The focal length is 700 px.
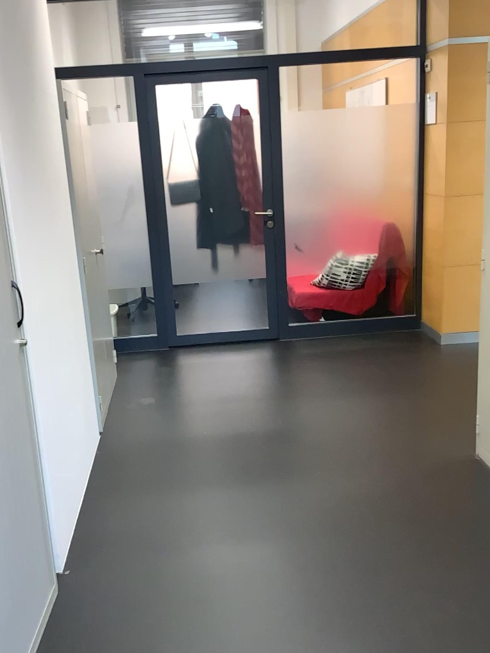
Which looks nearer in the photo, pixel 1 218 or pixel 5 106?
pixel 1 218

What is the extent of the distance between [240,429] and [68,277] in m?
1.28

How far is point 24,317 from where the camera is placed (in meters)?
2.33

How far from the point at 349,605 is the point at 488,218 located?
1.74 m

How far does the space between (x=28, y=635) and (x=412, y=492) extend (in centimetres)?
170

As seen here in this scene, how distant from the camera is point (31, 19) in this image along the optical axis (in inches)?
115

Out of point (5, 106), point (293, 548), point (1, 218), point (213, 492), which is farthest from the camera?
point (213, 492)

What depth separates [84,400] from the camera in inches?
144

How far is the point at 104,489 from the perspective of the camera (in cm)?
328

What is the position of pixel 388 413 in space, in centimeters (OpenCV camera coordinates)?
(82, 49, 402)

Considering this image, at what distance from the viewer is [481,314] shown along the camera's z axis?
327 cm

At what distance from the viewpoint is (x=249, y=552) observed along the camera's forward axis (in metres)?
2.72

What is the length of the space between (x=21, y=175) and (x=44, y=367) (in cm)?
73

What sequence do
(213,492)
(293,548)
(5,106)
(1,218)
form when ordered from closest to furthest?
1. (1,218)
2. (5,106)
3. (293,548)
4. (213,492)

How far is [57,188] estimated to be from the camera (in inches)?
124

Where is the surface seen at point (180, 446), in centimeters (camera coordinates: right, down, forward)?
(-34, 64, 373)

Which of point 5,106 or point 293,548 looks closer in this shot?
point 5,106

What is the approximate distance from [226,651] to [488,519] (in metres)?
1.25

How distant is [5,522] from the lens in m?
2.04

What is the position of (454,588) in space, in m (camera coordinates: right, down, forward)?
(0.72, 0.90, 2.44)

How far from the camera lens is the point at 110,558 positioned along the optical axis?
2712 millimetres

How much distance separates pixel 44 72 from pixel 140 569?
206cm
